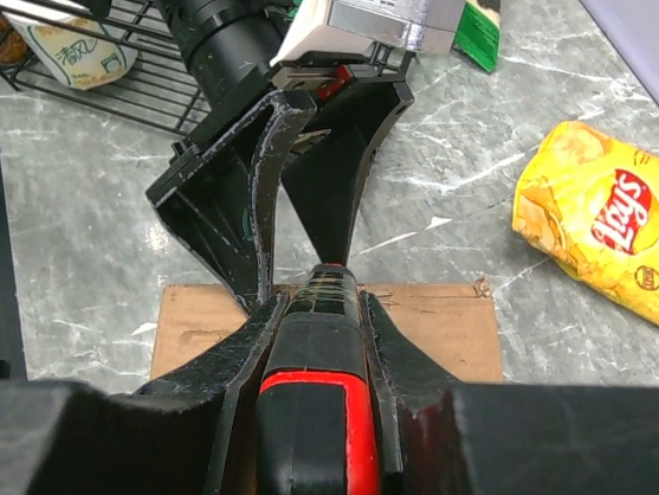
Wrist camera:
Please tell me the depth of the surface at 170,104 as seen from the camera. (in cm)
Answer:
Depth: 52.6 centimetres.
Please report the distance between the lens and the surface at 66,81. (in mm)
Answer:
About 506 millimetres from the camera.
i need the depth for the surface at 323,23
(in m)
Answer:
The depth is 0.171 metres.
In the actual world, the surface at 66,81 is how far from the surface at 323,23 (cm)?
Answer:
roughly 45.0 centimetres
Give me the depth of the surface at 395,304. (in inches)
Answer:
Around 9.8 inches.
